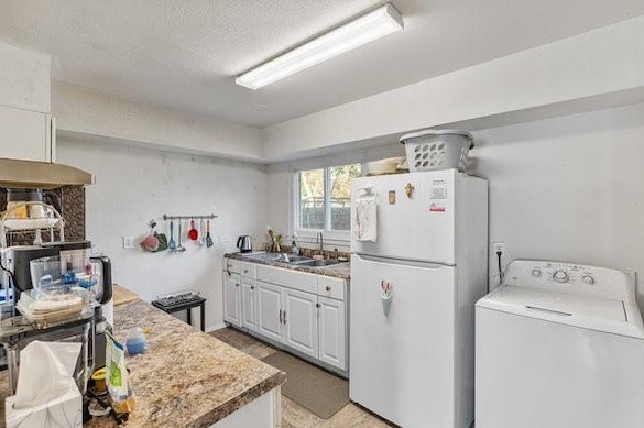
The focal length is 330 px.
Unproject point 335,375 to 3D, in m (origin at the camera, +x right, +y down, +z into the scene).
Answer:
(0.12, 1.37, 2.75)

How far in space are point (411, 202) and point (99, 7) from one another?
1860 mm

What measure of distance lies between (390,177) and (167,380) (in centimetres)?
161

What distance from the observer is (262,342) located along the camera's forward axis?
3.43 metres

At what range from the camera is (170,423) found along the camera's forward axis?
0.87 meters

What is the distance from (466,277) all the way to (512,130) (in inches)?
43.7

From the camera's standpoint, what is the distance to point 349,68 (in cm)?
215

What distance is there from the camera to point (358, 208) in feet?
7.40

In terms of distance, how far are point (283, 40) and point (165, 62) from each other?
82 cm

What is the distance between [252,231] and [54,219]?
219cm

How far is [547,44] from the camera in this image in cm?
180

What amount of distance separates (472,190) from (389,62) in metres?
0.98

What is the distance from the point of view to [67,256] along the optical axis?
4.71 ft

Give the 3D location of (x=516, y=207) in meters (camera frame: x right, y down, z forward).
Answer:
(1.35, -0.05, 2.22)

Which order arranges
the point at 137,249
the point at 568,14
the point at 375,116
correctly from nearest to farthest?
the point at 568,14 → the point at 375,116 → the point at 137,249

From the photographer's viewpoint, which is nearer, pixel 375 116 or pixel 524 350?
pixel 524 350

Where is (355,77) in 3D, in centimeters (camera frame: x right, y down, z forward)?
(23, -96, 228)

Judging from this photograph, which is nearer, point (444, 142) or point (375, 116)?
point (444, 142)

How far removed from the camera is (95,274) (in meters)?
1.43

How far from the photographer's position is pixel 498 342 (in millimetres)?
1640

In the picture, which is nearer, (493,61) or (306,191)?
(493,61)

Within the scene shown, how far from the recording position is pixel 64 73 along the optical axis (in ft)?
7.45

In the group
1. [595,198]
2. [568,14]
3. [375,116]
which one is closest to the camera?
[568,14]
